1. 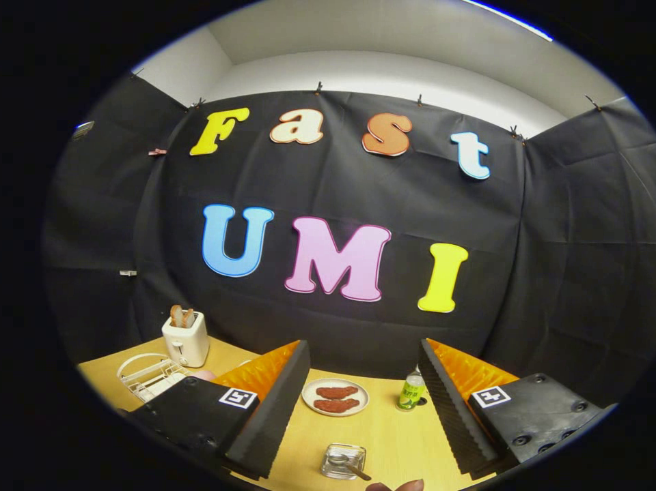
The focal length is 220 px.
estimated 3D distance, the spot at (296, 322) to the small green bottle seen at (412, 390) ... 19.8 inches
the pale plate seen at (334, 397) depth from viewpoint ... 20.1 inches
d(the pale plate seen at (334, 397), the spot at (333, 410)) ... 2.8 inches
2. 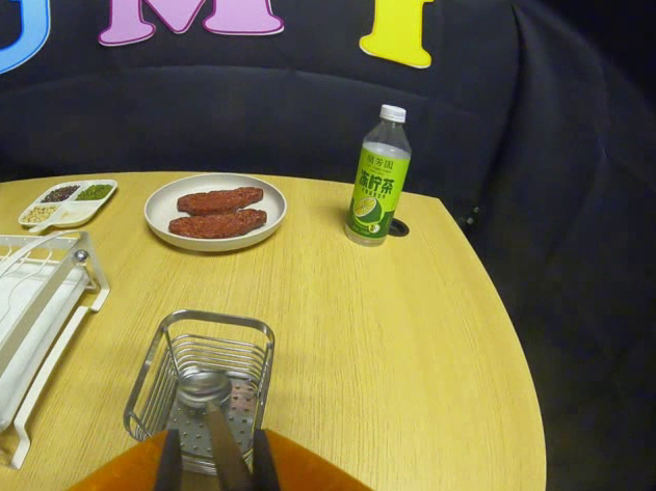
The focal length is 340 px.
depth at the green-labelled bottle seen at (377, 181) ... 16.6 inches
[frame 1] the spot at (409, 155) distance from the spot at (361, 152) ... 7.4 inches
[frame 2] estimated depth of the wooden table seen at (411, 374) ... 12.1 inches
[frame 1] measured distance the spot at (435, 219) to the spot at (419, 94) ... 29.6 inches
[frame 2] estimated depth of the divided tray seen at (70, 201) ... 17.2 inches
